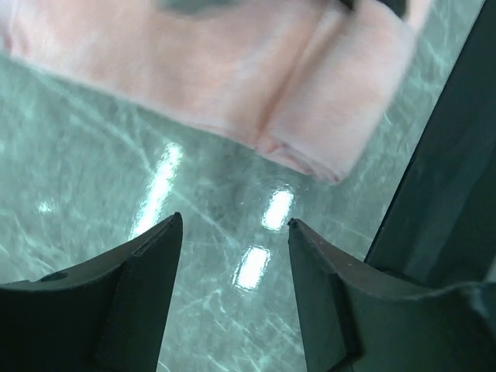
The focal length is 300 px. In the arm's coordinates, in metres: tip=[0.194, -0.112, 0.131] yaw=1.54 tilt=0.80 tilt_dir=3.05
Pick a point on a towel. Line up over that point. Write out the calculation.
Towel: at (310, 139)
Going straight down, the gripper lands at: (233, 195)
Error right in the image ≈ 0.053 m
Error up in the image ≈ 0.046 m
Image right, in the arm's axes = (cos(yaw), sin(yaw)) = (cos(1.54), sin(1.54)) = (0.031, 1.000)
Image up, in the arm's axes = (-sin(yaw), cos(yaw)) = (-1.000, 0.031)
Move = error right × image right + error up × image up = 0.053 × (0.031, 1.000) + 0.046 × (-1.000, 0.031) = (-0.044, 0.054) m
Target = tip + move = (0.194, -0.112) + (-0.044, 0.054) = (0.150, -0.058) m
Distance to move = √((-0.044)² + 0.054²) = 0.070 m
Already lined up (within 0.02 m)? 0.070 ≥ 0.02, so no
